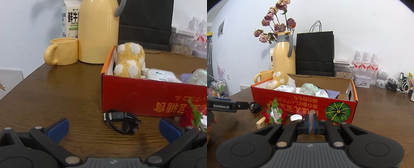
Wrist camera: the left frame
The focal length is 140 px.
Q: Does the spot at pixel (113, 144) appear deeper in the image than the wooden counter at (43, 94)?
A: No.
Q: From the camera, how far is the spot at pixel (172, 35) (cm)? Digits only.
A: 52.2
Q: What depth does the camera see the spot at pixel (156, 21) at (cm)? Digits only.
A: 50.7
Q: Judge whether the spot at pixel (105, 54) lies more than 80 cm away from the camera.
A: No.
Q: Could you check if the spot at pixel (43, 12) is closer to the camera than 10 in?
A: No.
